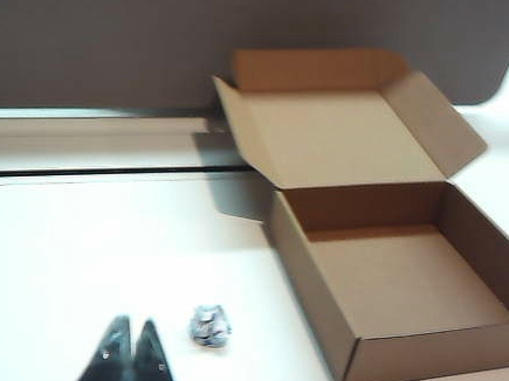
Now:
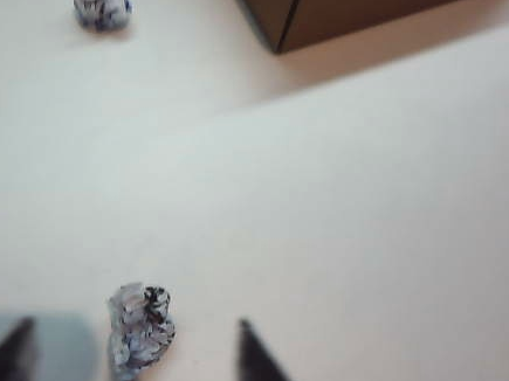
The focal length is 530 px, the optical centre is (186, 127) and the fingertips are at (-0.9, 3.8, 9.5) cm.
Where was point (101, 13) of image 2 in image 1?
[209, 331]
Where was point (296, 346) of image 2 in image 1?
out of view
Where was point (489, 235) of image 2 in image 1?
out of view
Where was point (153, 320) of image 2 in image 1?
out of view
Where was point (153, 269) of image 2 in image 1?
out of view
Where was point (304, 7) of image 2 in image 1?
[361, 355]
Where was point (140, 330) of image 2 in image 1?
out of view
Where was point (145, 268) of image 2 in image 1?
out of view
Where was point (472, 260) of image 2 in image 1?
out of view
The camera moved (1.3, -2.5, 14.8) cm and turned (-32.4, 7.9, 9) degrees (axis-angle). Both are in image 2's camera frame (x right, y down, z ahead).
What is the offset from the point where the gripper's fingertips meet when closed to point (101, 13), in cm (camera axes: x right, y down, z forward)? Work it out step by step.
Same point in image 1: (209, 331)
Lens distortion: small
With the camera's turn undone = (209, 331) rotated by (32.4, -7.9, -9) degrees = (142, 21)
Parallax in x = 142 - 101 = 41 px
Pixels from centre = 142 - 186 = -44 px
Depth = (focal length * move right - pixels from centre * move ahead) / parallax = (530 * 1.3 - (-44) * 14.8) / 41 = (689 - (-651.2)) / 41 = 1340.2 / 41 = 32.7 cm
Right of the camera = (x - centre x) * depth / focal length = (101 - 186) * 32.7 / 530 = -5.2 cm
Down from the camera = (y - centre y) * depth / focal length = (13 - 127) * 32.7 / 530 = -7.0 cm
From the fingertips = (right, down, depth) - fingertips = (-5.2, -7.0, 32.7) - (-0.9, 3.8, 9.5) = (-4.3, -10.8, 23.2) cm
Is that point where the fingertips would close? no
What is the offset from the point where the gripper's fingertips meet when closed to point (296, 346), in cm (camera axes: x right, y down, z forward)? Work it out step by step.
Same point in image 1: out of view, so can't triangulate
Estimated depth ≈ 25.8 cm
Right of the camera = (x - centre x) * depth / focal length = (296 - 186) * 25.8 / 530 = 5.4 cm
Down from the camera = (y - centre y) * depth / focal length = (346 - 127) * 25.8 / 530 = 10.7 cm
From the fingertips = (right, down, depth) - fingertips = (5.4, 10.7, 25.8) - (-0.9, 3.8, 9.5) = (6.3, 6.9, 16.3) cm
Is that point where the fingertips would close? no
